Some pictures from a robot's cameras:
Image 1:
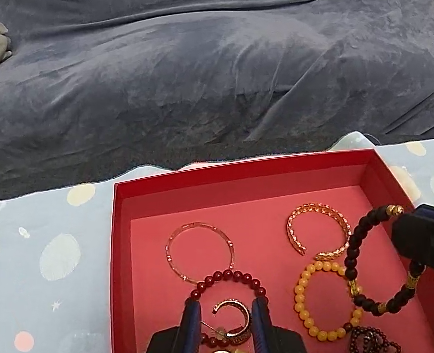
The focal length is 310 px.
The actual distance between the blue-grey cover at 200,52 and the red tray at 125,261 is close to 61 centimetres.
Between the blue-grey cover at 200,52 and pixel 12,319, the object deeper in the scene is the blue-grey cover at 200,52.
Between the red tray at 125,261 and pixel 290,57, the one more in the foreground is the red tray at 125,261.
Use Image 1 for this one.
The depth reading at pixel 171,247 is 25 centimetres.
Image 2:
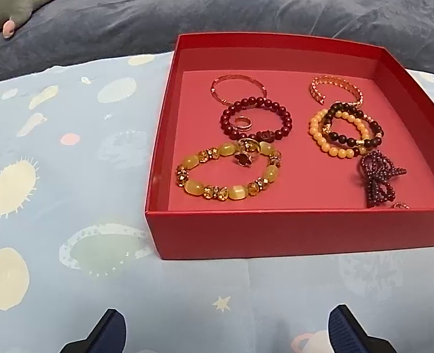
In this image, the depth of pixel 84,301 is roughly 16 centimetres.
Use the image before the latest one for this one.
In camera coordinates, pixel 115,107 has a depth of 69 centimetres.
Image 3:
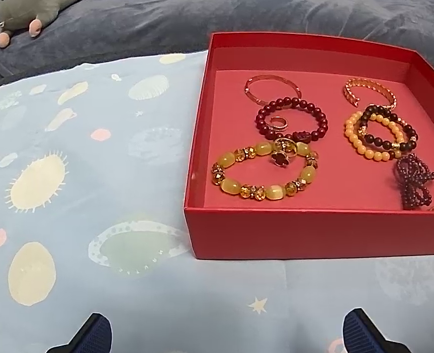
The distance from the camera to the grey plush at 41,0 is 74 centimetres.
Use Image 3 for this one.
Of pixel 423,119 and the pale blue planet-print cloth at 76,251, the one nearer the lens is the pale blue planet-print cloth at 76,251.
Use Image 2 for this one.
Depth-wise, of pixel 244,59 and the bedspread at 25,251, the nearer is the bedspread at 25,251.
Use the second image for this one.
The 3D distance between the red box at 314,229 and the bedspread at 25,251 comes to 20 centimetres.
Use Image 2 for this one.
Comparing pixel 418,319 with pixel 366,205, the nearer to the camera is pixel 418,319.
